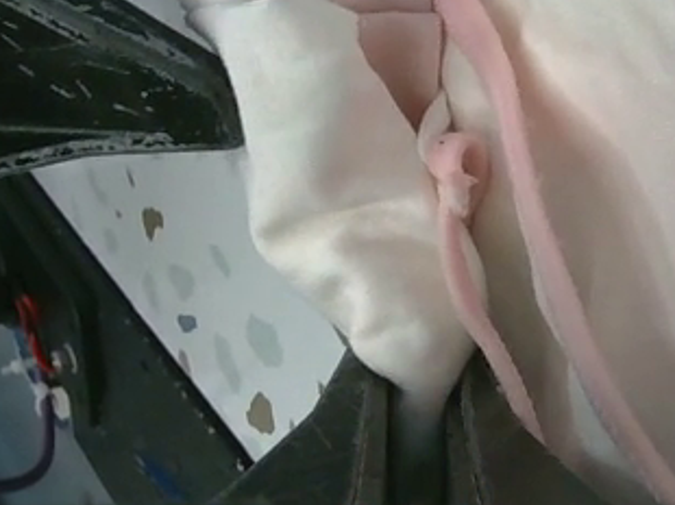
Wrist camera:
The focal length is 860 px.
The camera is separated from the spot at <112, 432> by 38 cm.
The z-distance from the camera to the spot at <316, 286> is 12 cm.
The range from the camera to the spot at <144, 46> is 12 cm.
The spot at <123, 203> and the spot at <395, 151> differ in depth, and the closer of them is the spot at <395, 151>.
